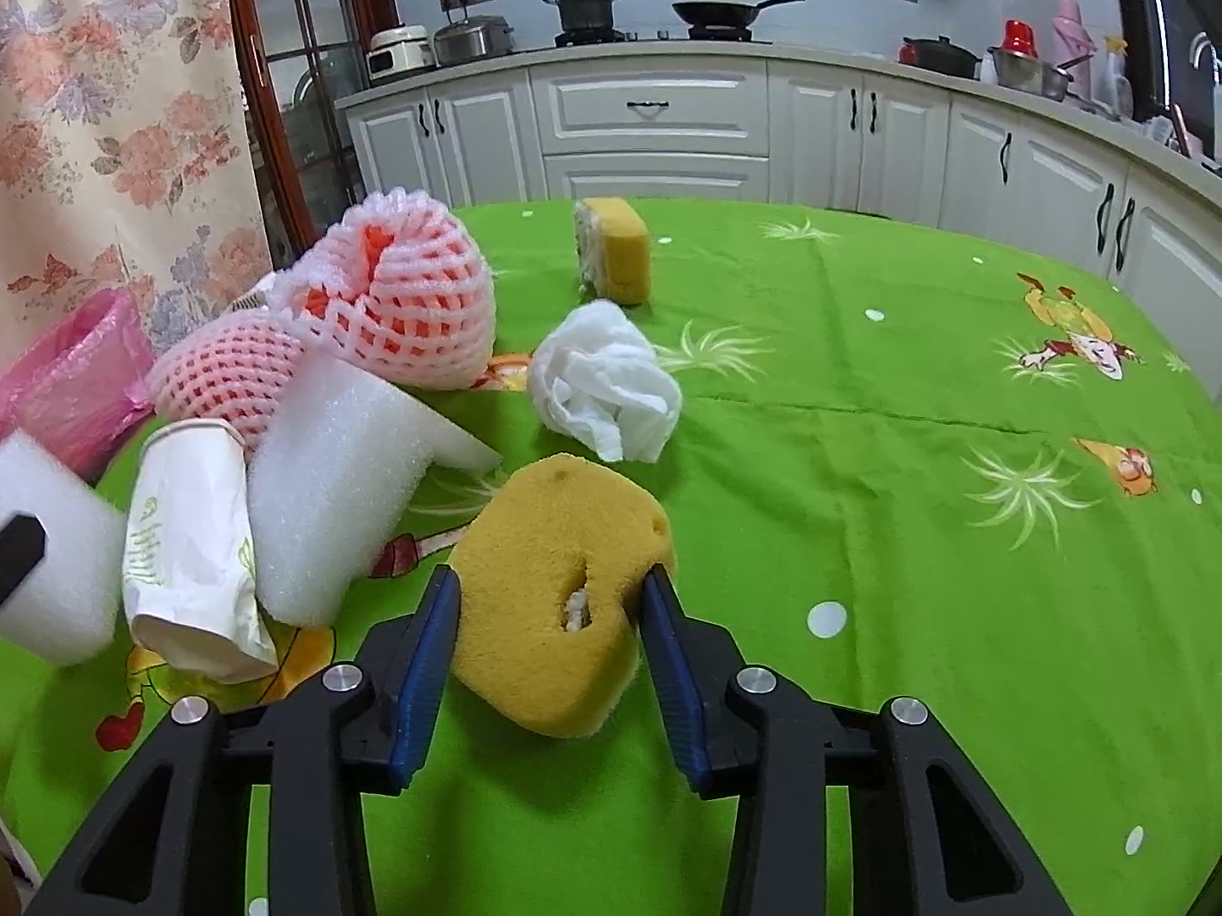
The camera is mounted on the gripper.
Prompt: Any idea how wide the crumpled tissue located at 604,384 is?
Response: 5.8cm

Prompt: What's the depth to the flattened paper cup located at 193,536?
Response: 13.8cm

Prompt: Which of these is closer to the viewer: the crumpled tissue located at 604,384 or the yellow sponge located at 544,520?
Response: the yellow sponge

